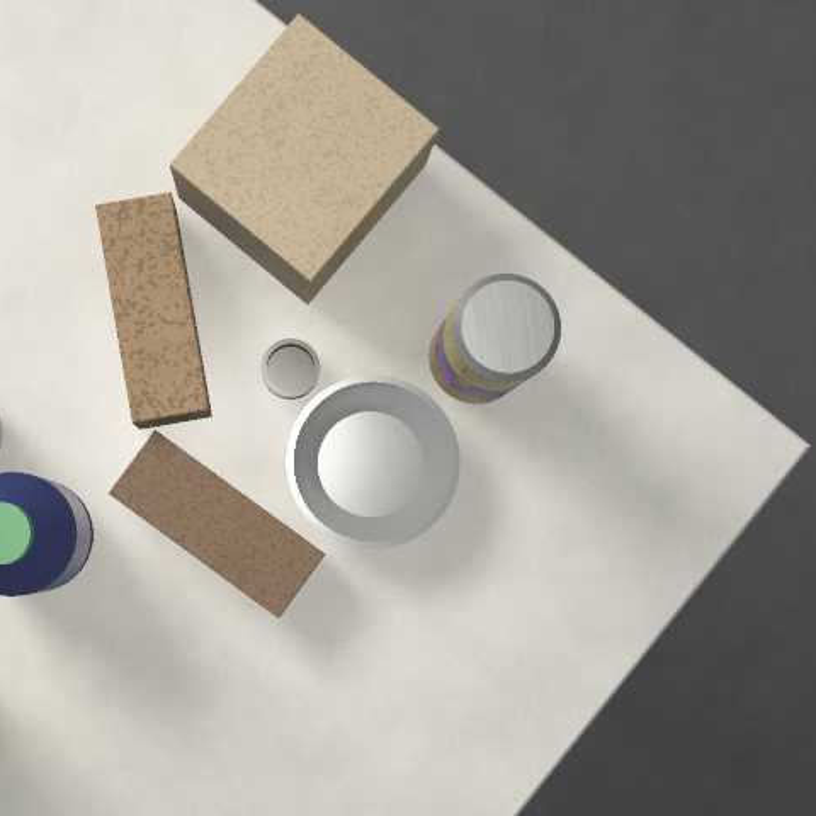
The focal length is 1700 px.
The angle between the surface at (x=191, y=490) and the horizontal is 0 deg.
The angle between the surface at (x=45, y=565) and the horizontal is 55 deg.
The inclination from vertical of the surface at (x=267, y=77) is 90 deg.
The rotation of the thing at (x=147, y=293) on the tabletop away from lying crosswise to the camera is 80 deg.
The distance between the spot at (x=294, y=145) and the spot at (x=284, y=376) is 5 inches.
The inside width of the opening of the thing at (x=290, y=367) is 1 inch.
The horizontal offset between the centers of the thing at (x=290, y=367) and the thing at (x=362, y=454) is 3 inches.
